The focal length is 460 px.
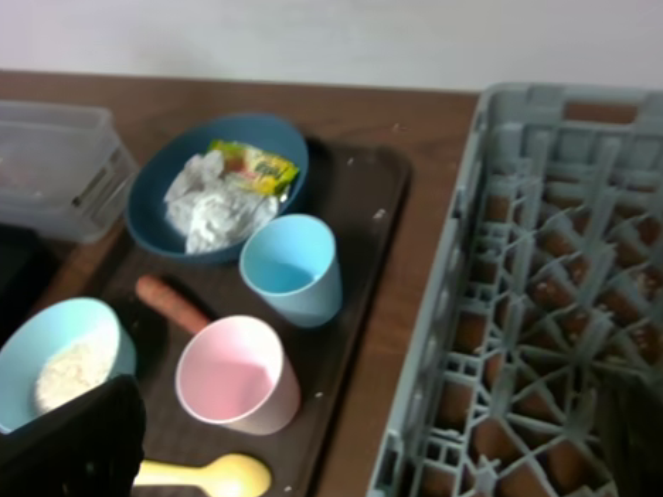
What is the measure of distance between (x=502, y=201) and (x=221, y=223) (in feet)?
0.909

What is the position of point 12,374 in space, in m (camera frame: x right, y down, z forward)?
(-0.280, 0.111, 0.421)

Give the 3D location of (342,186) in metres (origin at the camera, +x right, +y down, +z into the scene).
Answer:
(0.013, -0.069, 0.510)

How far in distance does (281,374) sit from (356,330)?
0.104 m

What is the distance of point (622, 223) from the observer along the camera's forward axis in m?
0.388

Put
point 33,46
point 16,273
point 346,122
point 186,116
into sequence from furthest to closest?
point 33,46, point 186,116, point 346,122, point 16,273

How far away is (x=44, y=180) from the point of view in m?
0.641

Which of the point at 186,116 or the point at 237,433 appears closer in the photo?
the point at 237,433

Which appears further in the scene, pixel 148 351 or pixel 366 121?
pixel 366 121

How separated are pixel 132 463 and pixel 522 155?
45.0 centimetres

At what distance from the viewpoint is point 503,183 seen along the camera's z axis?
445 millimetres

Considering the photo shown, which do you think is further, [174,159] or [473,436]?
[174,159]

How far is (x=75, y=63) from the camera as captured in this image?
0.778m

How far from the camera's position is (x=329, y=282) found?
0.366m

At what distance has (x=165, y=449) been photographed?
1.274ft

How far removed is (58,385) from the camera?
0.437m

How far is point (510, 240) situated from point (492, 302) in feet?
0.237

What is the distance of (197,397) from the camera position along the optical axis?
1.095ft

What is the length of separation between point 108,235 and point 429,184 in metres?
0.374

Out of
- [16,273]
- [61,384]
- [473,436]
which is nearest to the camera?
[473,436]

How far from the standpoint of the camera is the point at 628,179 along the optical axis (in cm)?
41.3

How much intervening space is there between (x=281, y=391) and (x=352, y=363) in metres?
0.089

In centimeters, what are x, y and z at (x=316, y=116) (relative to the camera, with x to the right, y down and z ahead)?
(-1.8, -16.9, 59.2)
